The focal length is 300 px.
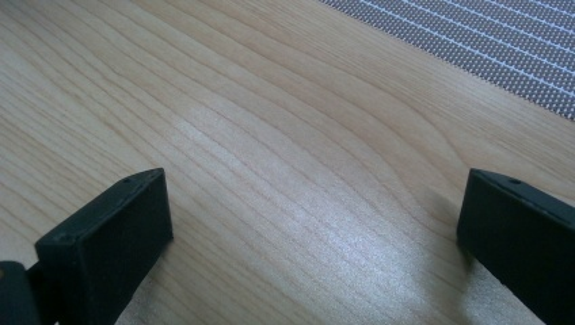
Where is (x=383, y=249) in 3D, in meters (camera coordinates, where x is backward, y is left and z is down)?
(-0.094, -0.031, 0.028)

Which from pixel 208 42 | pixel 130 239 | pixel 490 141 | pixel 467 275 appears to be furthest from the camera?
pixel 208 42

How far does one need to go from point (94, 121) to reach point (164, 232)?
62 mm

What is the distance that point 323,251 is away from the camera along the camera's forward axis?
3.69 inches

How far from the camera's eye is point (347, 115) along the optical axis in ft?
0.382

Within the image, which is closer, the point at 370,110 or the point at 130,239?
the point at 130,239

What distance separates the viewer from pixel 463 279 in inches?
3.53

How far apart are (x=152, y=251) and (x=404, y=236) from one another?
7.6cm

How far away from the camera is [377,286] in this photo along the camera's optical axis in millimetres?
89

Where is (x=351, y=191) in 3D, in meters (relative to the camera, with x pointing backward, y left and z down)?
(-0.103, -0.023, 0.010)

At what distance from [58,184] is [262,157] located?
0.239 ft

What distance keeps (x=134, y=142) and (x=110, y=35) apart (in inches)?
2.49

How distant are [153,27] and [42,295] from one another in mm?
126

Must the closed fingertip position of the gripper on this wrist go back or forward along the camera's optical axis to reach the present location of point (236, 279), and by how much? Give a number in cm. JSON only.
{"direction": "back", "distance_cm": 2.2}

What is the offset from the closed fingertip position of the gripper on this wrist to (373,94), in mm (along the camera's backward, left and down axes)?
(-9, -27, -34)

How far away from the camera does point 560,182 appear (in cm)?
10.4

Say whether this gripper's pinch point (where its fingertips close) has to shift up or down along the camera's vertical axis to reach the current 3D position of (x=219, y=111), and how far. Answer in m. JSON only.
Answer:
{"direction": "up", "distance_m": 0.027}

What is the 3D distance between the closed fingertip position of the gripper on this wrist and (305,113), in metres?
0.026

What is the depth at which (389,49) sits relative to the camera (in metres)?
0.132

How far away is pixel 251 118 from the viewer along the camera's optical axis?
116 millimetres

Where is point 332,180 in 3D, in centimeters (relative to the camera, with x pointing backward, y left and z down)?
(-10.4, -1.6, 0.7)

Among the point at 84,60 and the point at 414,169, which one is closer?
the point at 414,169

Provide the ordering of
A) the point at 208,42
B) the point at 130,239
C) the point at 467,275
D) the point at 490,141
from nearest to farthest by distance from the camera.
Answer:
the point at 130,239
the point at 467,275
the point at 490,141
the point at 208,42

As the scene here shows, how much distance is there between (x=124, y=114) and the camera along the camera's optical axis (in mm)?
117

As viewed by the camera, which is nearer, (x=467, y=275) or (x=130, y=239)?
(x=130, y=239)

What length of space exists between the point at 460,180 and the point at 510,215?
0.038 meters

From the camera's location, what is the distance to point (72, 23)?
14.1 cm
